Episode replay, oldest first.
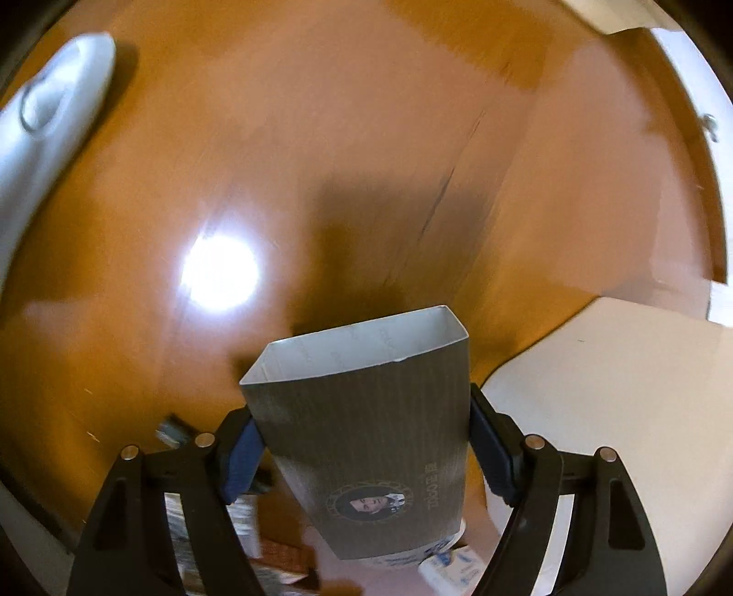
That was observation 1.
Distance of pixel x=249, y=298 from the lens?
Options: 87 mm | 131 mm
131 mm
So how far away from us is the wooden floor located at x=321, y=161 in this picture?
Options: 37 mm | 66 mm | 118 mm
118 mm
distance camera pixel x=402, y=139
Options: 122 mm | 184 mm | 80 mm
122 mm
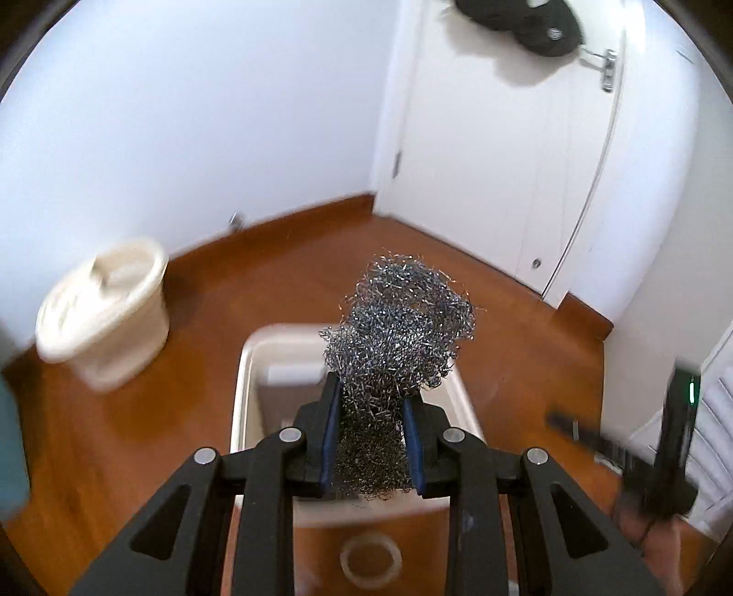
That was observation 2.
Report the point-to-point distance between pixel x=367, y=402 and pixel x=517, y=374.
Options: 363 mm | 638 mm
638 mm
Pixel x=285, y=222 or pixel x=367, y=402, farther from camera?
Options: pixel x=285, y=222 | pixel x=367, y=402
pixel x=285, y=222
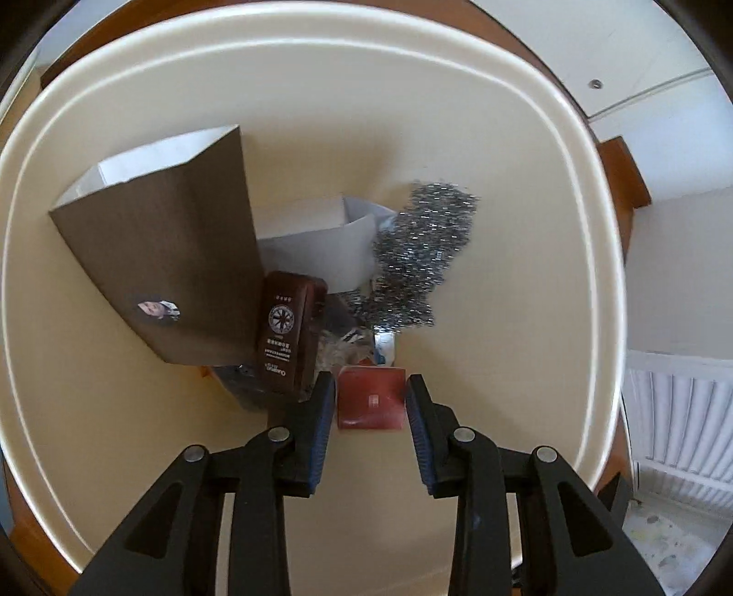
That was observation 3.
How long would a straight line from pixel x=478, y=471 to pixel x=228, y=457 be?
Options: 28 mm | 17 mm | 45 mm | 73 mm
73 mm
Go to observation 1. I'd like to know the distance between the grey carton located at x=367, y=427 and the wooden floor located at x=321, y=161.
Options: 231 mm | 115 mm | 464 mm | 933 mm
115 mm
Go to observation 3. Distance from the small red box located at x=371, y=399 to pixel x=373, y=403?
2 mm
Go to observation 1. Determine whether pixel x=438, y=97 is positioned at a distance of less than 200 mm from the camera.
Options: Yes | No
Yes
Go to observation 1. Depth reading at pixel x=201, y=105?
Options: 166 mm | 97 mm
97 mm
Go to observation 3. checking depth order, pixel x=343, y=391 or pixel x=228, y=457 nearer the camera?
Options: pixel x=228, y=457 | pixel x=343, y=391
pixel x=228, y=457
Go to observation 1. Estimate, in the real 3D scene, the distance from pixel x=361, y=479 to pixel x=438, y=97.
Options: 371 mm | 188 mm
188 mm
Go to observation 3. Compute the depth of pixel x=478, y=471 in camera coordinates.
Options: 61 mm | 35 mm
61 mm
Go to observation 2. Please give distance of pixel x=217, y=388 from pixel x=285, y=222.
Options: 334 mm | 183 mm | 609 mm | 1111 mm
609 mm
